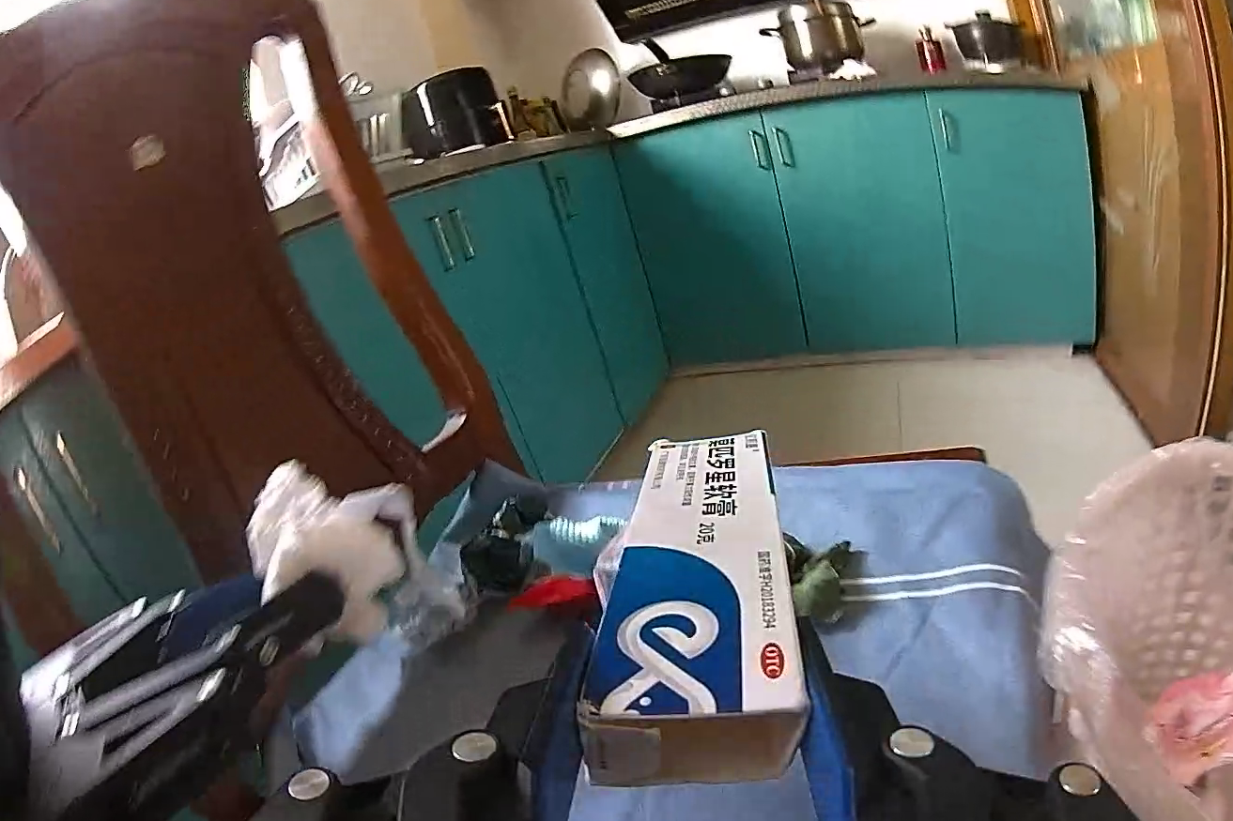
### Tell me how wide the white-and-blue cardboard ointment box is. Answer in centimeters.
4.0 centimetres.

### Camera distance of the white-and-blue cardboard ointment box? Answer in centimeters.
10.3 centimetres.

